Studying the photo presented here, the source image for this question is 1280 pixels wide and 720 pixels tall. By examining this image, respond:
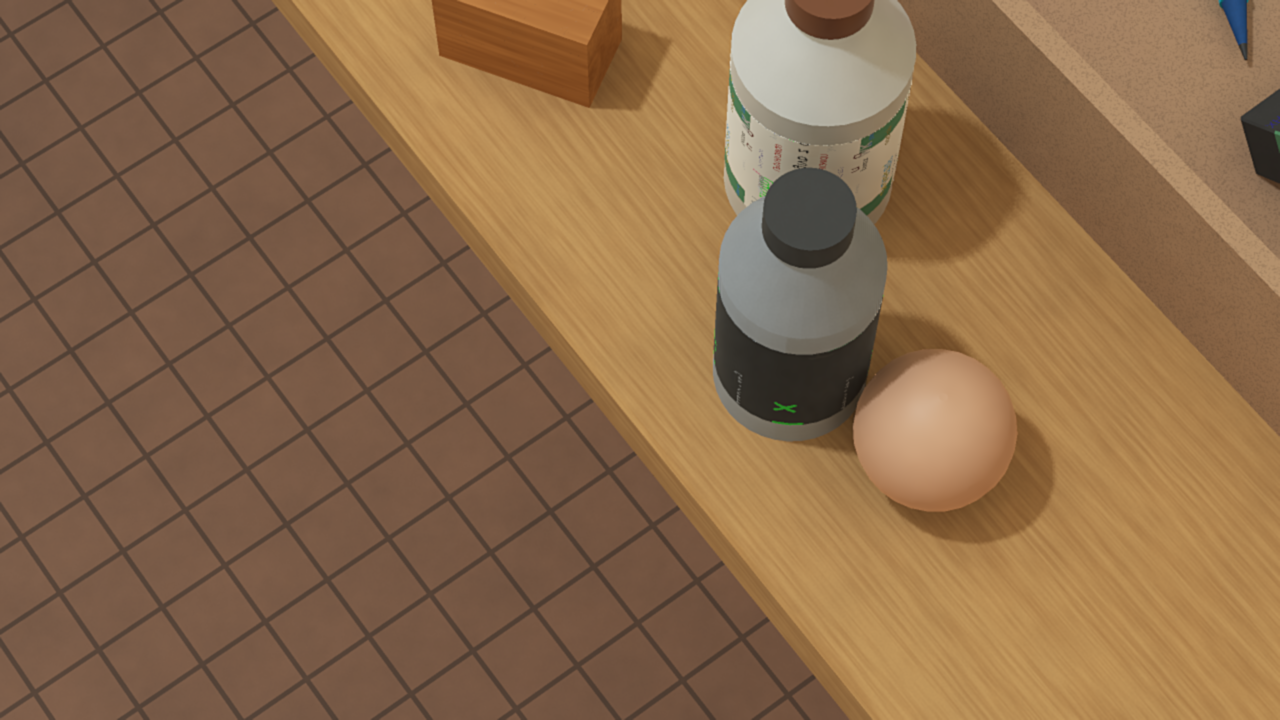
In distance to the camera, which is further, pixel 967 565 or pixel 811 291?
pixel 967 565

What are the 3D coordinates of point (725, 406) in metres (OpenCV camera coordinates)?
(0.031, 0.017, 0.926)

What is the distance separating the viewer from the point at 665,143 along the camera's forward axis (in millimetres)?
973

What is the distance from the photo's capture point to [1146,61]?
984mm

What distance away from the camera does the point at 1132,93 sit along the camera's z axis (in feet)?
3.209

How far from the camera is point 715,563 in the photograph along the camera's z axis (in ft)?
5.985

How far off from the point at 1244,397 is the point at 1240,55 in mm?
144

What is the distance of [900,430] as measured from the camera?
34.18 inches

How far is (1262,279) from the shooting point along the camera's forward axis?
2.837ft

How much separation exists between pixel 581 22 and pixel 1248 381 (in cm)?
27.5

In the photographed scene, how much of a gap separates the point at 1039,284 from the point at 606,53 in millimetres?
185

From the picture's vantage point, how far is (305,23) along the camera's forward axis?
1.005m

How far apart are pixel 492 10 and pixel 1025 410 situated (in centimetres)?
24.4

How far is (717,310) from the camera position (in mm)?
879

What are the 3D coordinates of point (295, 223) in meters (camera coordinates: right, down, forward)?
(-0.261, -0.103, 1.939)

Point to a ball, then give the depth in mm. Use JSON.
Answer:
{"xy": [935, 430], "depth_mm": 864}

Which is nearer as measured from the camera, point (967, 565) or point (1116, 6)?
point (967, 565)

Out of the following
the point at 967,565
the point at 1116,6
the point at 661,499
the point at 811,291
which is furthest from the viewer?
the point at 661,499
